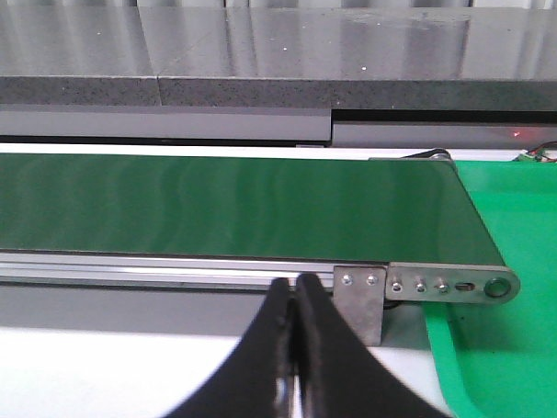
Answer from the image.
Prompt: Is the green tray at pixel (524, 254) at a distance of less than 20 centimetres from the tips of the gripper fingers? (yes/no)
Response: no

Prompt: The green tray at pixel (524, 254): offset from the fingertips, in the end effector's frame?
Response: right by 20.3 centimetres, down by 12.8 centimetres and forward by 26.4 centimetres

